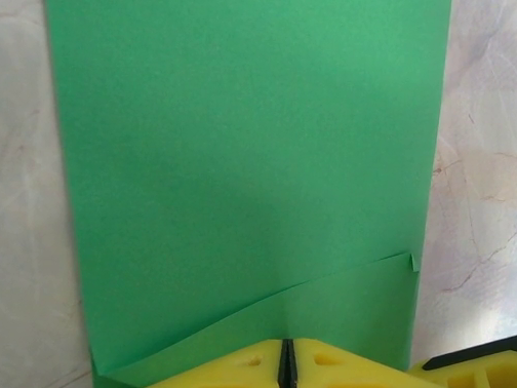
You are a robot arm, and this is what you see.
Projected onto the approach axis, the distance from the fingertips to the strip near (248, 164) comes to 0.6 centimeters.
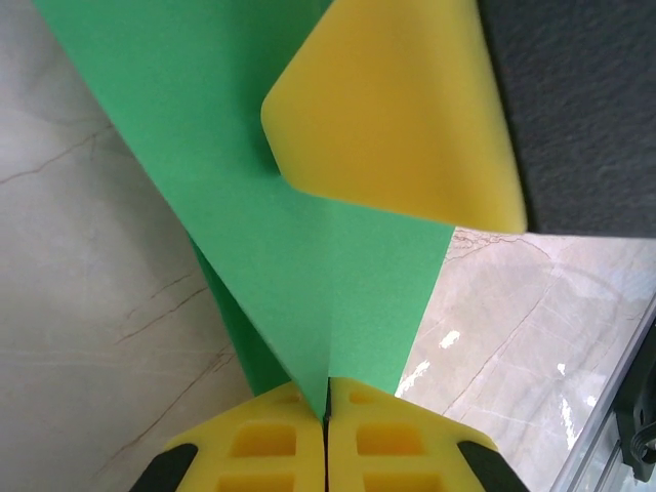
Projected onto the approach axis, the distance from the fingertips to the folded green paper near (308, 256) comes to 0.9 centimeters.
